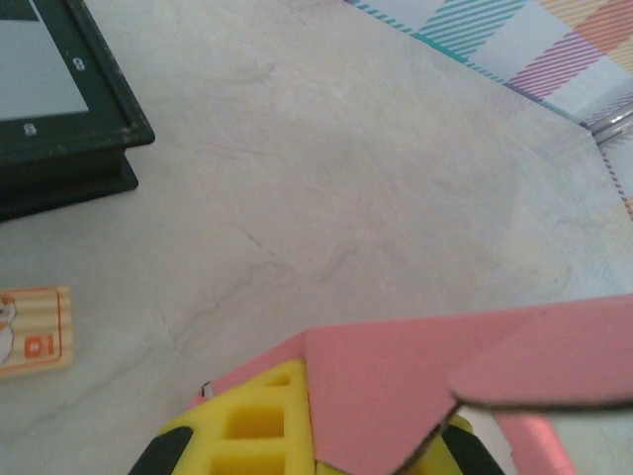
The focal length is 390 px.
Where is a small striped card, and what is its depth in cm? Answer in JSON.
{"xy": [36, 326], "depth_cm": 13.3}
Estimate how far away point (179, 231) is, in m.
0.189
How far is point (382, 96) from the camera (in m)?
0.332
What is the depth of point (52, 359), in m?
0.132
